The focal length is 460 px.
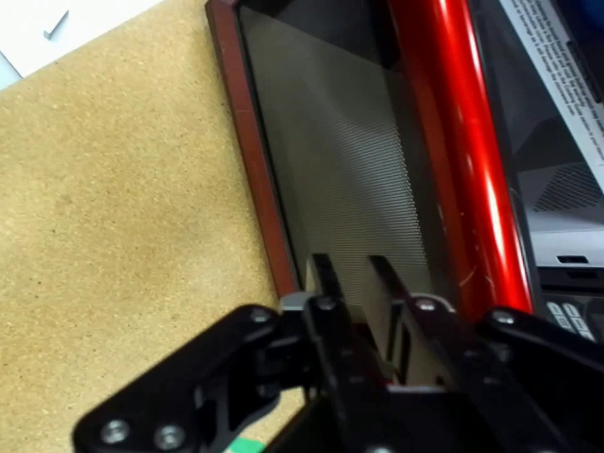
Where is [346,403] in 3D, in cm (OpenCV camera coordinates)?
(0.8, 3.2, 8.3)

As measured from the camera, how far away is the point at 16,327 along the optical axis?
14.83 inches

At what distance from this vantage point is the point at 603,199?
38.3cm

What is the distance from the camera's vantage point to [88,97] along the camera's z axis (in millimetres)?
416

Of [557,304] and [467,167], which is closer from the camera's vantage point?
[467,167]

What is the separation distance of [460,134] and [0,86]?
68.9cm

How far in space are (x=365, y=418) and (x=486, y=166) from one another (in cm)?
20.4

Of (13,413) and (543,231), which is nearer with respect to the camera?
(13,413)

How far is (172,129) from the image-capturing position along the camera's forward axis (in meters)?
0.466

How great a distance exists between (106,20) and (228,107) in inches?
12.76

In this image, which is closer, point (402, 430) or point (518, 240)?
point (402, 430)

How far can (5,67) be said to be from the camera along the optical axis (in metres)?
0.648

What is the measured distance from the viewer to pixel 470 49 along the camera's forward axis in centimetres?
24.6

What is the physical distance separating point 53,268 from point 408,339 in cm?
36.7

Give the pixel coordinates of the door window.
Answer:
[345, 145]

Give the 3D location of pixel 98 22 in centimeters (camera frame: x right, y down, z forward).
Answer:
(-30.1, -30.1, 66.5)

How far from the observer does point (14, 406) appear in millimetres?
372

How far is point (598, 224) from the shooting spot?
1.314 feet
